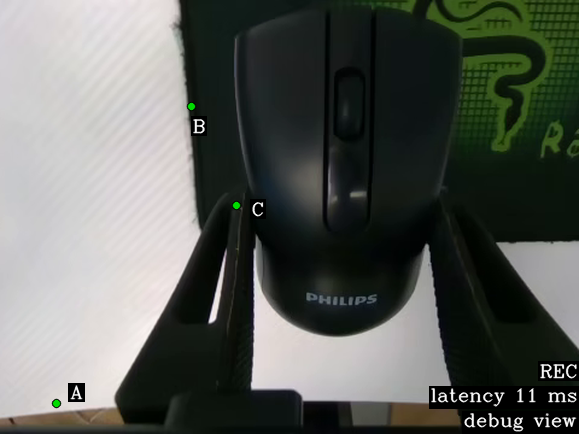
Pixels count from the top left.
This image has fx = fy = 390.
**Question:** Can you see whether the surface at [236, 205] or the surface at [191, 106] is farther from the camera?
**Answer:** The surface at [191, 106].

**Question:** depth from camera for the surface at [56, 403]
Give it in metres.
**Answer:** 0.253 m.

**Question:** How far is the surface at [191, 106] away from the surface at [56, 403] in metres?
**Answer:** 0.210 m.

